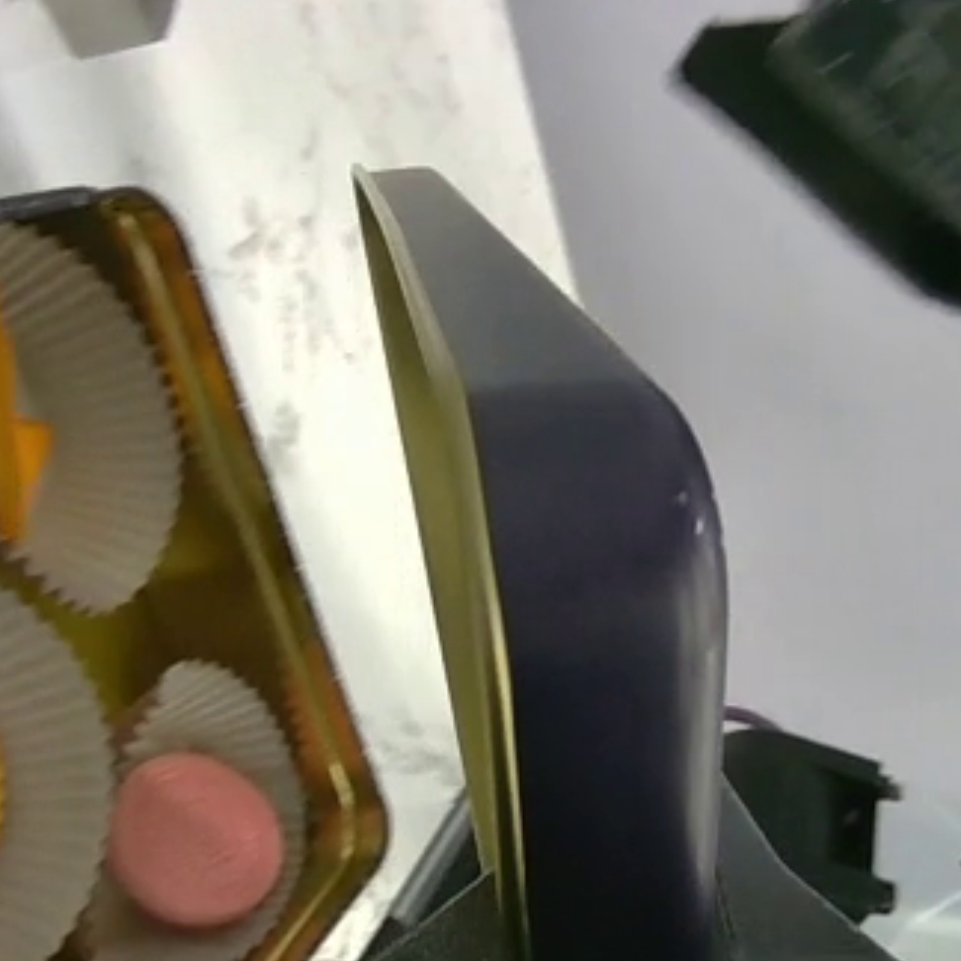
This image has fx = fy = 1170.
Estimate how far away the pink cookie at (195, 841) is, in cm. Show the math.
True size ~ 4.0 cm
Edge pixels: (195, 754), (195, 926)
Size in the image = 926 - 754 = 172 px
Distance = focal length * true size / size in the image = 1170 * 4.0 / 172 = 27.2 cm
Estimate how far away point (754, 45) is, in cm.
24.2
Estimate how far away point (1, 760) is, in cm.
23.8
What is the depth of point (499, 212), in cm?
53.2
